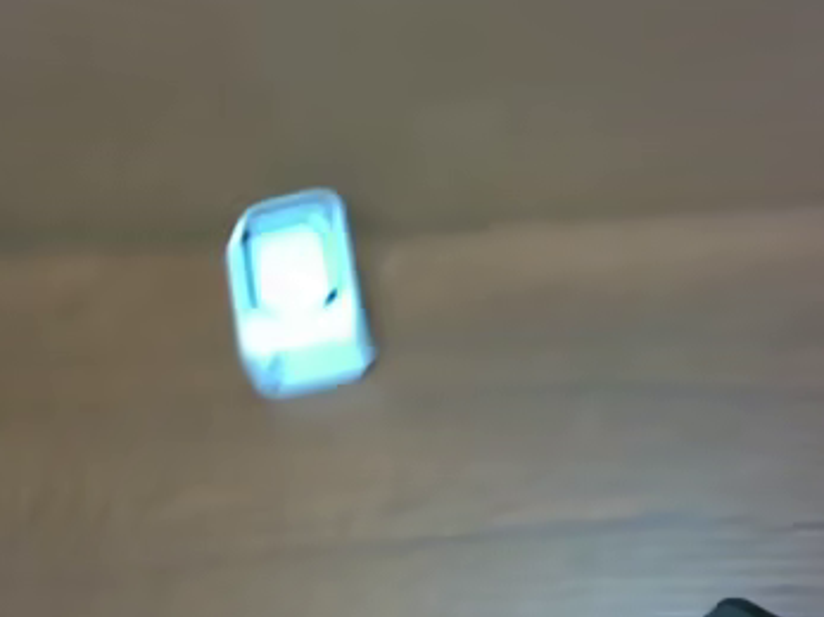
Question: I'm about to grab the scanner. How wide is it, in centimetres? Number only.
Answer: 9.8

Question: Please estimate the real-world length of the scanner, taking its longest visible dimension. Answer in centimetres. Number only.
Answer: 15.1

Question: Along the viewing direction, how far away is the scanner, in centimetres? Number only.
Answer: 57.3

